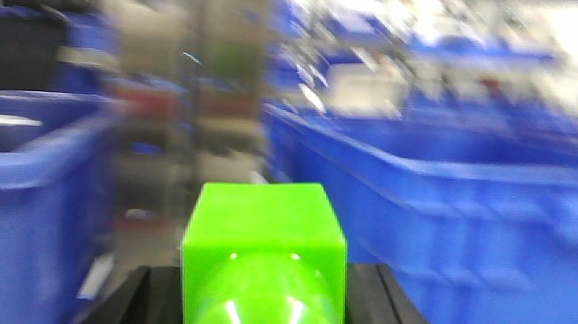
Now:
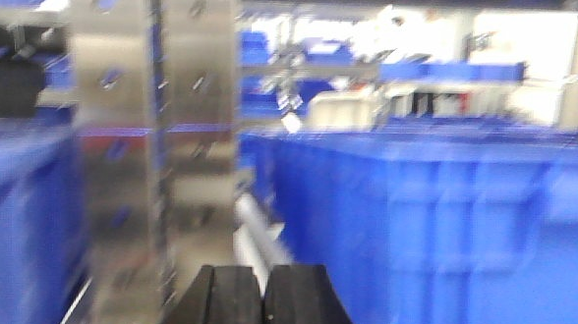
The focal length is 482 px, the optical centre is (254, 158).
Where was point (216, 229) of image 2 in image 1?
hidden
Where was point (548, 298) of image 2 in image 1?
[548, 314]
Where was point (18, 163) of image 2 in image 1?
[49, 159]
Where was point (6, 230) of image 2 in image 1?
[37, 220]
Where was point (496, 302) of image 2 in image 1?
[497, 315]
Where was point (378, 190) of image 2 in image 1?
[390, 200]
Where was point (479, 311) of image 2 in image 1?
[478, 322]
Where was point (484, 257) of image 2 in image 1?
[488, 272]
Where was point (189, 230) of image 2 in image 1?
hidden
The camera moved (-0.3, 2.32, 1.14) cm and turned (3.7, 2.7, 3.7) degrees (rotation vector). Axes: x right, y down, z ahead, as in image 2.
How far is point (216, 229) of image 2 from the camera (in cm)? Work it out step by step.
Match in image 1: hidden, so can't triangulate
Depth ≈ 33.6 cm
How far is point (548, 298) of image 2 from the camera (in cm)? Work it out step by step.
Match in image 1: (548, 314)
Lens distortion: small
Without the rotation = (548, 314) rotated by (-3.7, -2.7, -3.7) degrees = (534, 326)
Disparity in y = 326 - 298 = 28 px
Pixels from centre = 326 - 158 = 168 px
Depth = (focal length · move down - pixels from centre · move ahead) / disparity = (482 · 2.32 - 168 · 1.14) / 28 = (1118.24 - 191.52) / 28 = 926.72 / 28 = 33.1 cm
